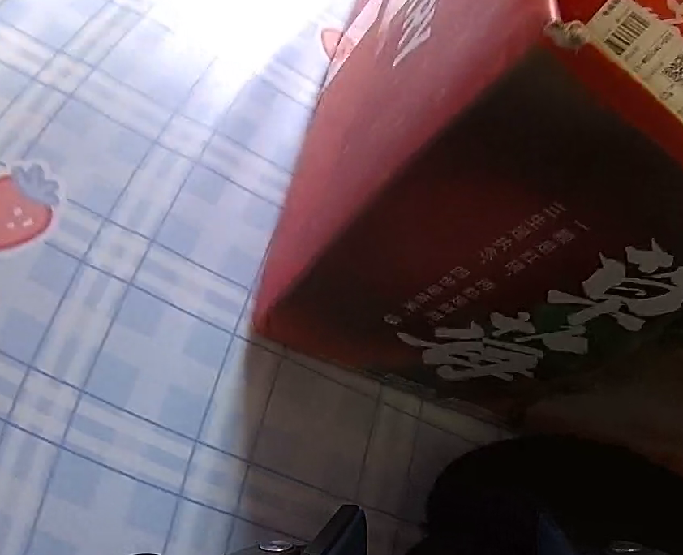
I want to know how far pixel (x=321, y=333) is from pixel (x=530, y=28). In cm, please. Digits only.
10.5
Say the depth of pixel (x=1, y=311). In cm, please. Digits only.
14.3
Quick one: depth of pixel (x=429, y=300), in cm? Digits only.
13.9
